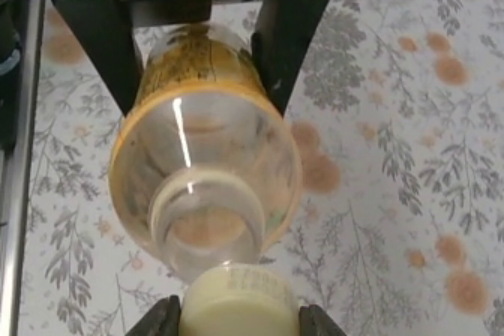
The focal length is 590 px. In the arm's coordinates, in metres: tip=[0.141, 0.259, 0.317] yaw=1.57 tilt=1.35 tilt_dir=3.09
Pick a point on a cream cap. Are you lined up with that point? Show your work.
Cream cap: pixel (237, 321)
Spot straight below the gripper: (240, 316)
Gap right in the picture: about -0.003 m
Gap up in the picture: about -0.005 m
Picture right, in the arm's axes = (cos(yaw), sin(yaw)) = (cos(1.57), sin(1.57)) = (0.001, 1.000)
Picture up, in the arm's axes = (-sin(yaw), cos(yaw)) = (-1.000, 0.001)
Move = gap right * picture right + gap up * picture up = -0.003 * (0.001, 1.000) + (-0.005) * (-1.000, 0.001) = (0.005, -0.003) m
New position = tip + move = (0.141, 0.259) + (0.005, -0.003) = (0.146, 0.256) m
Distance to move = sqrt(0.005^2 + (-0.003)^2) = 0.006 m
Lined up (within 0.02 m)? 0.006 < 0.02, so yes
